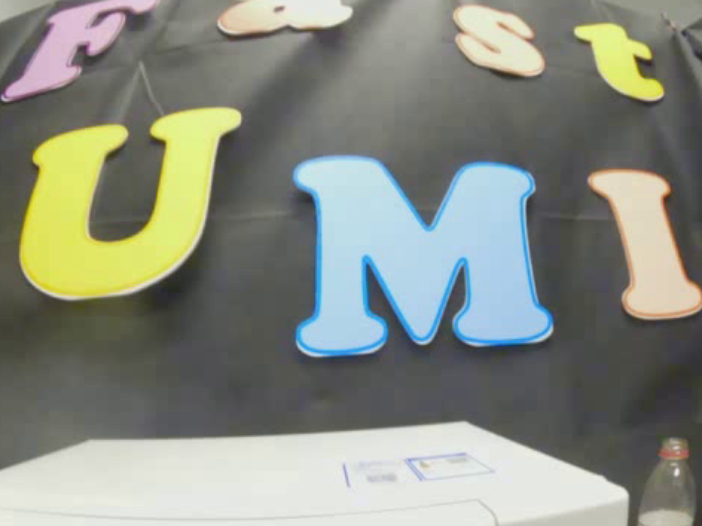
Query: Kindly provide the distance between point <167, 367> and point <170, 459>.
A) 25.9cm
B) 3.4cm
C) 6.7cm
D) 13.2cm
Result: A
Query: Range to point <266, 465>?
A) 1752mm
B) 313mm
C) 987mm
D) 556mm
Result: B
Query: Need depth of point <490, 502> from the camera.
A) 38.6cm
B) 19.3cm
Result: B
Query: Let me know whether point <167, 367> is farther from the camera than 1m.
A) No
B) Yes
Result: A
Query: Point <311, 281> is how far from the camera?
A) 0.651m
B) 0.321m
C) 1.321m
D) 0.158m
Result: A
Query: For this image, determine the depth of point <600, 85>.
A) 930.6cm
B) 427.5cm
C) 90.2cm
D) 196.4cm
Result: C
